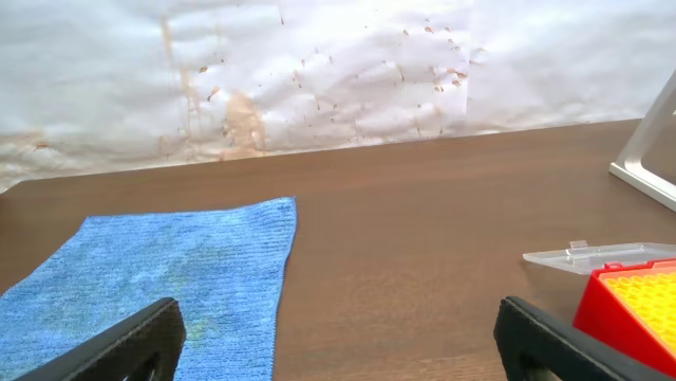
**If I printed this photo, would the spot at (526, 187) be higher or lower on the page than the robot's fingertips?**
In the photo, the spot at (526, 187) appears higher than the robot's fingertips.

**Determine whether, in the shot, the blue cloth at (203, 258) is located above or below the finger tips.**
In the shot, the blue cloth at (203, 258) is above the finger tips.

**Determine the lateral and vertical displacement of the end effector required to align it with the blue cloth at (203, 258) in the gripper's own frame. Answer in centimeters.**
Go 15.6cm left and 16.1cm down.

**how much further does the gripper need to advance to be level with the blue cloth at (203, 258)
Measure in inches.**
About 8.9in.

